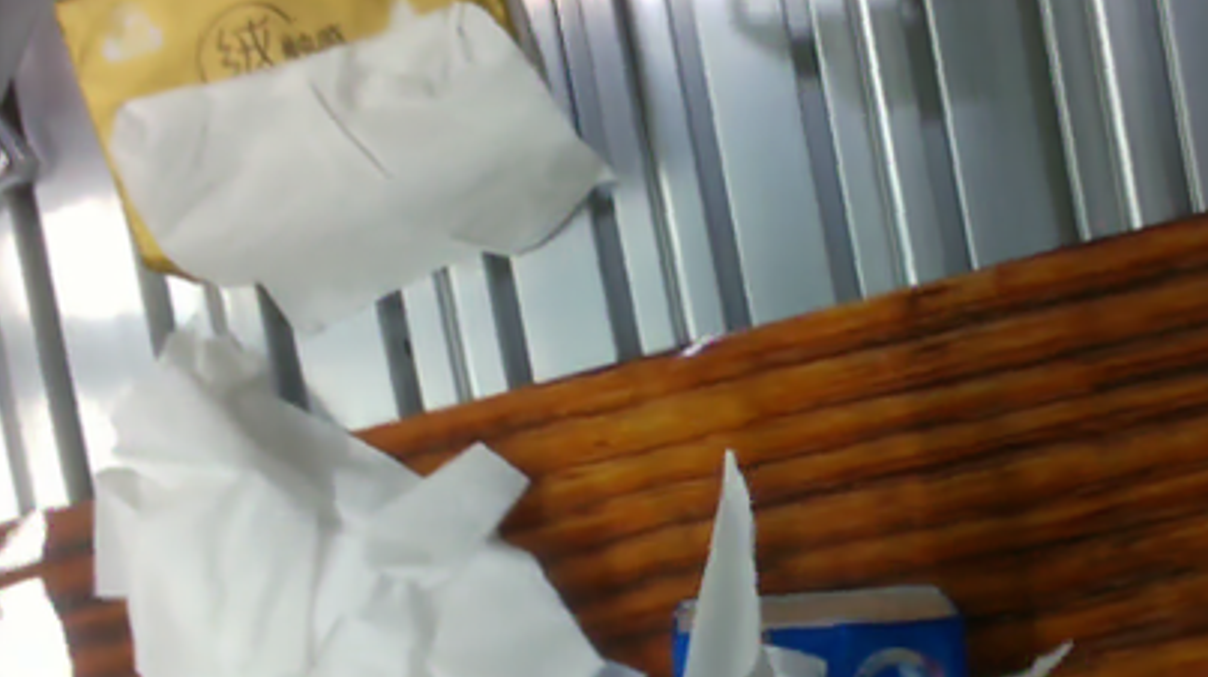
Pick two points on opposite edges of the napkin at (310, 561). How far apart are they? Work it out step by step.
Physical size ≈ 14.4 cm
Edges: (133, 631), (523, 478)
Size in the image = √((523 - 133)² + (631 - 478)²) = 419 px
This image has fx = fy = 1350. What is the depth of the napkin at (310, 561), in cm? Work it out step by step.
Depth = focal length × physical size / size in the image = 1350 × 14.4 / 419 = 46.4 cm
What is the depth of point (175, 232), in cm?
41.7
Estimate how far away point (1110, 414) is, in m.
0.469
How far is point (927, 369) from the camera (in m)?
0.470
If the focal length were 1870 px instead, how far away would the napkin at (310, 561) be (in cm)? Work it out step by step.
Depth = focal length × physical size / size in the image = 1870 × 14.4 / 419 = 64.3 cm
